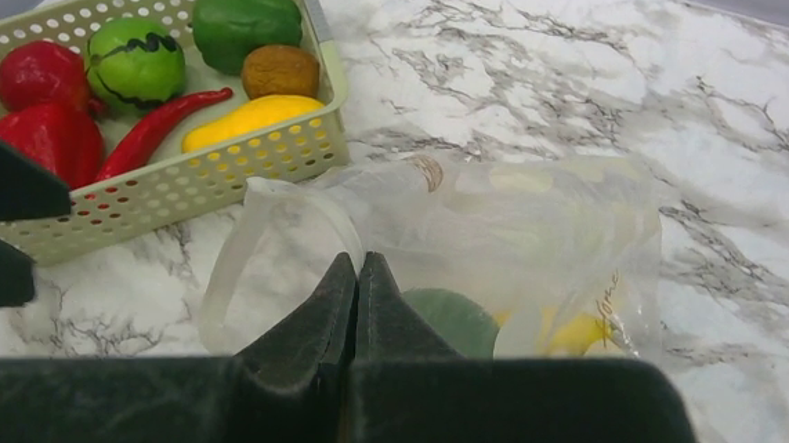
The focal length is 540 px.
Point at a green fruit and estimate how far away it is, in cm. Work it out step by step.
Pixel: (134, 60)
Opposite edges: (134, 18), (134, 112)
Apparent span = 112 − 18 = 94 px
Real span ≈ 7.7 cm
Distance = focal length × real span / apparent span = 540 × 7.7 / 94 = 44.2 cm
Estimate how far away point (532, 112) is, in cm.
44.5
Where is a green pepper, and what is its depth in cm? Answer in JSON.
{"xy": [238, 18], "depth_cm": 44.7}
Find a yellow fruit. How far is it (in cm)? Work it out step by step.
Pixel: (272, 109)
Opposite edges: (184, 138), (309, 98)
Apparent span = √((309 − 184)² + (138 − 98)²) = 131 px
Real span ≈ 10.0 cm
Distance = focal length × real span / apparent span = 540 × 10.0 / 131 = 41.2 cm
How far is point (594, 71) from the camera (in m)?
0.458
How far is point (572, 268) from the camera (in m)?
0.365
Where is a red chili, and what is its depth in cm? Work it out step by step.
Pixel: (137, 146)
Opposite edges: (96, 178), (207, 91)
Apparent span = √((207 − 96)² + (178 − 91)²) = 141 px
Real span ≈ 11.9 cm
Distance = focal length × real span / apparent span = 540 × 11.9 / 141 = 45.6 cm
